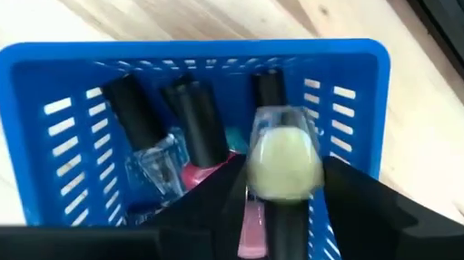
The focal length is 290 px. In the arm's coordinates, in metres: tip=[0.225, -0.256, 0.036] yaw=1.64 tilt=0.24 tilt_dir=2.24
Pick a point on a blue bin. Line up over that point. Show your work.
Blue bin: at (21, 135)
Where the gripper would land: (284, 166)
Gap right in the picture: about -0.079 m
Gap up in the picture: about 0.019 m
Picture right, in the arm's axes = (cos(yaw), sin(yaw)) = (cos(1.64), sin(1.64)) = (-0.069, 0.998)
Picture up, in the arm's axes = (-sin(yaw), cos(yaw)) = (-0.998, -0.069)
Move = gap right * picture right + gap up * picture up = -0.079 * (-0.069, 0.998) + 0.019 * (-0.998, -0.069) = (-0.014, -0.080) m
New position = tip + move = (0.225, -0.256) + (-0.014, -0.080) = (0.211, -0.336) m
Length of the move = sqrt((-0.014)^2 + (-0.080)^2) = 0.081 m
Lined up before the move (within 0.02 m)? 0.081 >= 0.02, so no
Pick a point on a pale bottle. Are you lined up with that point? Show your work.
Pale bottle: at (283, 160)
Where the gripper would land: (284, 166)
Gap right in the picture: about -0.005 m
Gap up in the picture: about 0.008 m
Picture right, in the arm's axes = (cos(yaw), sin(yaw)) = (cos(1.64), sin(1.64)) = (-0.069, 0.998)
Picture up, in the arm's axes = (-sin(yaw), cos(yaw)) = (-0.998, -0.069)
Move = gap right * picture right + gap up * picture up = -0.005 * (-0.069, 0.998) + 0.008 * (-0.998, -0.069) = (-0.008, -0.006) m
New position = tip + move = (0.225, -0.256) + (-0.008, -0.006) = (0.217, -0.262) m
Length of the move = sqrt((-0.008)^2 + (-0.006)^2) = 0.010 m
Lined up (within 0.02 m)? 0.010 < 0.02, so yes
